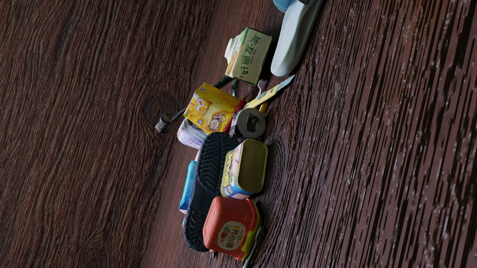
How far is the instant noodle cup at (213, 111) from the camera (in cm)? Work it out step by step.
Edge pixels: (226, 92), (199, 128)
Actual size ≈ 10.8 cm
Apparent size = √((226 - 199)² + (128 - 92)²) = 45 px
Focal length ≈ 340 px
Depth = focal length · actual size / apparent size = 340 · 10.8 / 45 = 81.6 cm
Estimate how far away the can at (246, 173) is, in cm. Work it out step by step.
Edge pixels: (244, 140), (243, 199)
Actual size ≈ 10.8 cm
Apparent size = √((244 - 243)² + (199 - 140)²) = 59 px
Depth = focal length · actual size / apparent size = 340 · 10.8 / 59 = 62.2 cm
